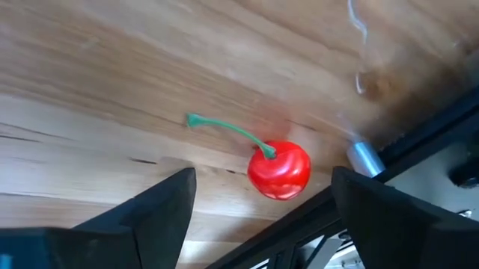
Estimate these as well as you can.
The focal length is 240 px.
Q: What's the depth to the red cherry @ (278, 175) in mm? Number only.
A: 101
Q: I'm about to grab the red cherry @ (278, 175). How wide is it in mm? Number only.
A: 26
